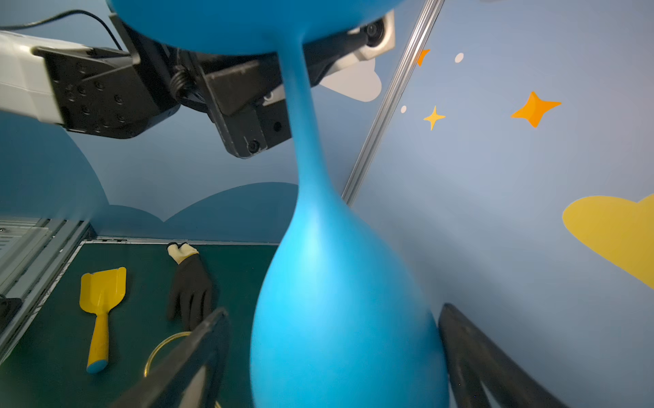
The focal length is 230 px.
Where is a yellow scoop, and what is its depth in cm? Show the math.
Position in the image: (103, 285)
Endpoints: (96, 372), (104, 270)
Apparent size = √((104 - 96)² + (372 - 270)²) = 102 px
Actual size ≈ 20.3 cm
Depth = focal length · actual size / apparent size = 230 · 20.3 / 102 = 45.8 cm
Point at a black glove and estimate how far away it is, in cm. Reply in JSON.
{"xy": [191, 291], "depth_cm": 54.3}
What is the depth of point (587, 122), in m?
0.340
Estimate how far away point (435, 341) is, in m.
0.078
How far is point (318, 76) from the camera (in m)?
0.140
